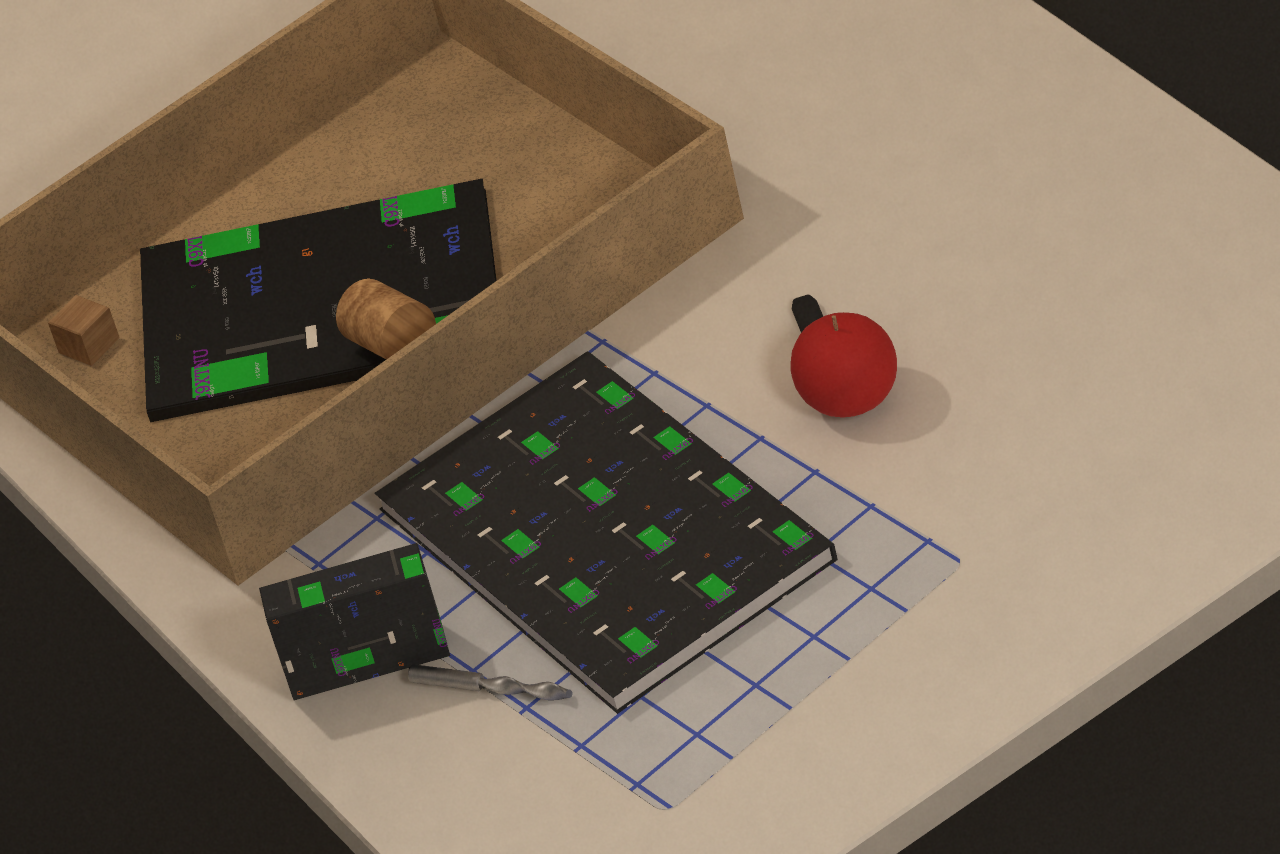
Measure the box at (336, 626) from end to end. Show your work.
Physical size: about 9.3 cm
Opposite edges: (274, 644), (434, 599)
Apparent size = sqrt((434 - 274)^2 + (644 - 599)^2) = 166 px
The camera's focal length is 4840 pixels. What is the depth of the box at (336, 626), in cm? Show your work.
Depth = focal length * physical size / apparent size = 4840 * 9.3 / 166 = 271.2 cm
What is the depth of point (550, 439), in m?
2.841
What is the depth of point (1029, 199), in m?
2.938
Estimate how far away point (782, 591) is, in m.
2.736
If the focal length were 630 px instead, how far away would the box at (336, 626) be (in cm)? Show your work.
Depth = focal length * physical size / apparent size = 630 * 9.3 / 166 = 35.3 cm
